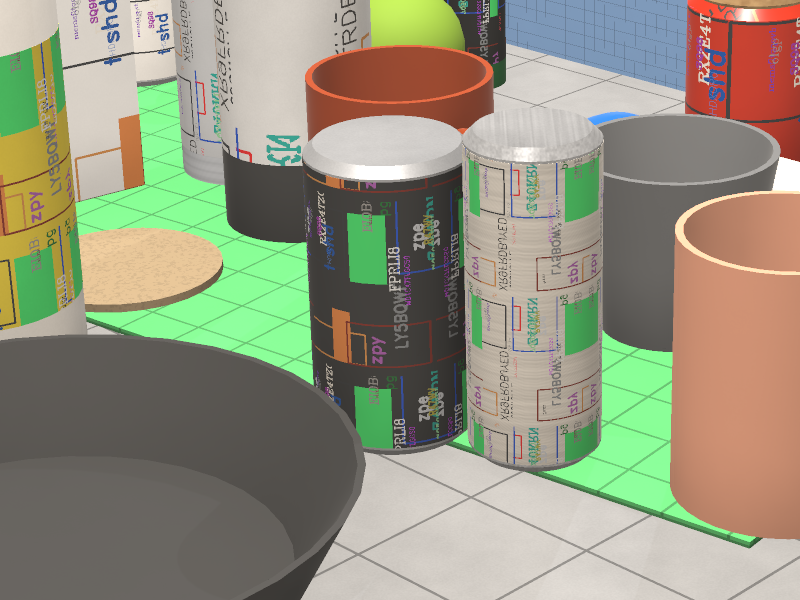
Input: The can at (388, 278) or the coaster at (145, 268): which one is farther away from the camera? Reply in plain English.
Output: That's the coaster.
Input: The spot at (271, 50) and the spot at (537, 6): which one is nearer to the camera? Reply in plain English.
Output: The spot at (271, 50) sits closer.
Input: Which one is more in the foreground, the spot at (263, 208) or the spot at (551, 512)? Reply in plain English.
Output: Looks like the spot at (551, 512).
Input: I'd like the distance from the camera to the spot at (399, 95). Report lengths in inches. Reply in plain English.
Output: 41.0 inches, roughly.
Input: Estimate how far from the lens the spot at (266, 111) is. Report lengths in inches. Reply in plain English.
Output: About 42.2 inches.
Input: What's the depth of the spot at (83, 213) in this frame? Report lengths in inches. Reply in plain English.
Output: Maybe 45.0 inches.
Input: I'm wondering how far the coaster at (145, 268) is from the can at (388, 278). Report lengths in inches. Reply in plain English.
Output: Looks like 9.4 inches.
